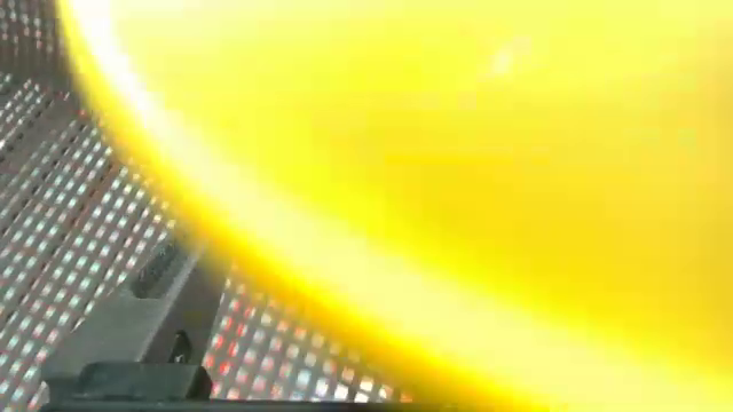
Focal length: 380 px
Let me know the depth of pixel x=57, y=57.
a. 6.6 inches b. 12.1 inches
Answer: b. 12.1 inches
Depth to pixel x=99, y=287, please.
a. 16.7 inches b. 5.7 inches c. 9.8 inches d. 28.4 inches
Answer: c. 9.8 inches
Distance of pixel x=57, y=57 relative to pixel x=99, y=287?
a. 4.0 inches b. 8.0 inches c. 16.0 inches
Answer: b. 8.0 inches
